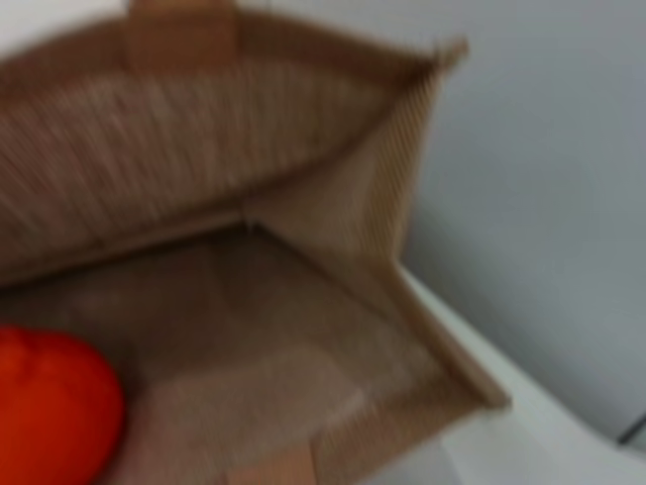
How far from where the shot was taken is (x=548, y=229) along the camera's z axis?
1.202 ft

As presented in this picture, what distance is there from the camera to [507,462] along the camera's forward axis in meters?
0.343

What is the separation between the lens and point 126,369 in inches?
13.45

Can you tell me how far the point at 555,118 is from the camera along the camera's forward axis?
1.101 feet

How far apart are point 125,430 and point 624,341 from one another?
0.279m

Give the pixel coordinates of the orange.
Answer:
[50,414]

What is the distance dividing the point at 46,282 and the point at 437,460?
0.248m

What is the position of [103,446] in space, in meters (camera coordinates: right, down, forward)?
(-0.108, 0.096, 0.293)

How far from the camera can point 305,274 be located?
0.385m

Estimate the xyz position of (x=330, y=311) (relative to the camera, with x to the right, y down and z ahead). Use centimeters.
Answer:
(0.0, 4.1, 37.1)

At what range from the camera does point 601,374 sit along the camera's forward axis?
1.213 ft

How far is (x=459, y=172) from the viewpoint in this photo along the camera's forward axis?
0.401 m

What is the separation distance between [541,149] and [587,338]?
0.387 feet

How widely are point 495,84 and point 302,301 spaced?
172 mm

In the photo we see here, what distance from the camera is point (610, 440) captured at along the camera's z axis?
367 millimetres
